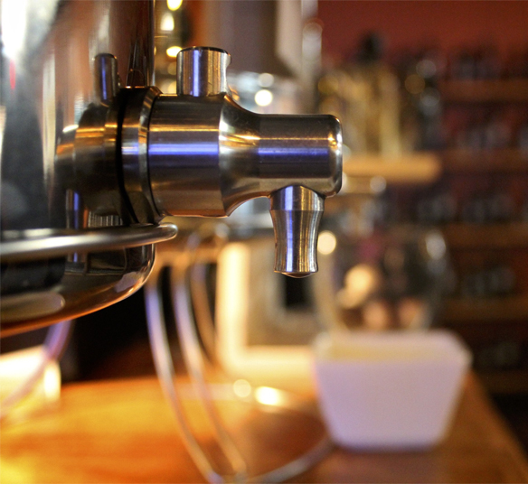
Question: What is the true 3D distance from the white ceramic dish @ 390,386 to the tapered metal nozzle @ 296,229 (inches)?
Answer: roughly 13.2 inches

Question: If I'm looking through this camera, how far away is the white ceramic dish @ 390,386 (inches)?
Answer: 24.7 inches from the camera.

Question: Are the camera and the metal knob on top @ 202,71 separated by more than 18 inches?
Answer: nope

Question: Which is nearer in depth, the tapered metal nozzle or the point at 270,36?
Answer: The tapered metal nozzle, it seems.

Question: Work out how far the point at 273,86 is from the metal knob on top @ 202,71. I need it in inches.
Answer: ~9.0 inches

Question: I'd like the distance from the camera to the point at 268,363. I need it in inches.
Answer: Somewhere near 36.4 inches.

